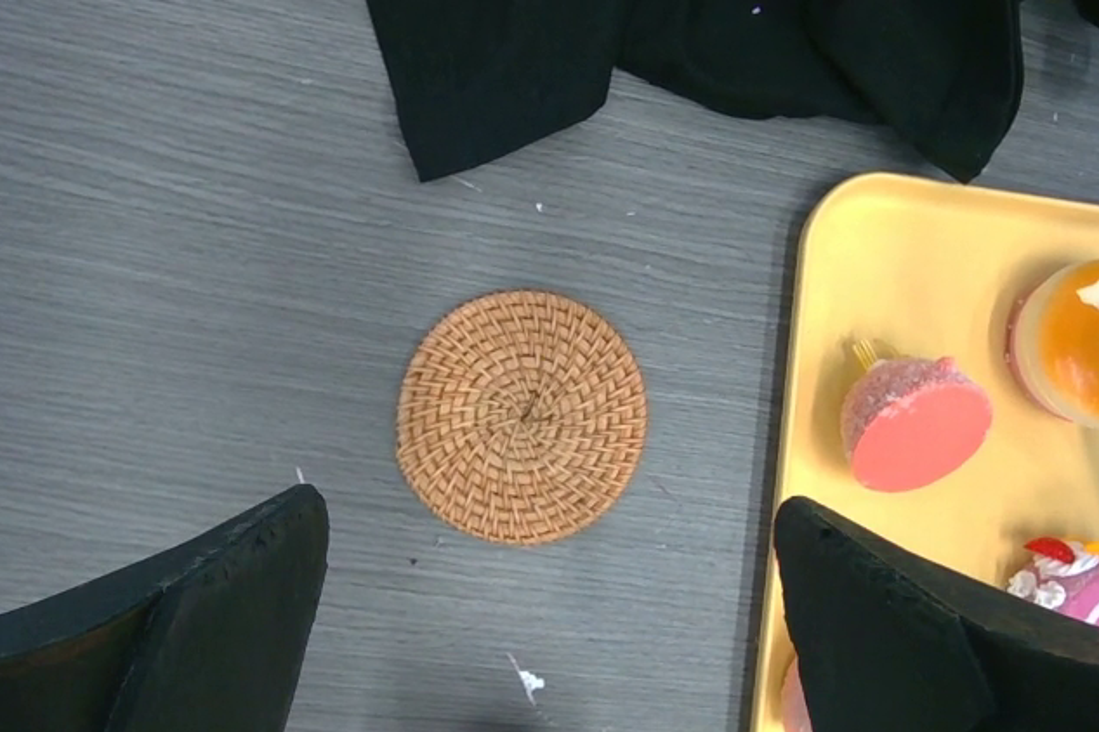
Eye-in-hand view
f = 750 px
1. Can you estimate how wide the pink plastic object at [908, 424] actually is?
2.2 inches
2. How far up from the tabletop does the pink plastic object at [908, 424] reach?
1.9 inches
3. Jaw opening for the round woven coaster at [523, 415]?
3.8 inches
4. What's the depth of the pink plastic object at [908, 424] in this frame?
10.8 inches
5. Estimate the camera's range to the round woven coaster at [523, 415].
11.4 inches
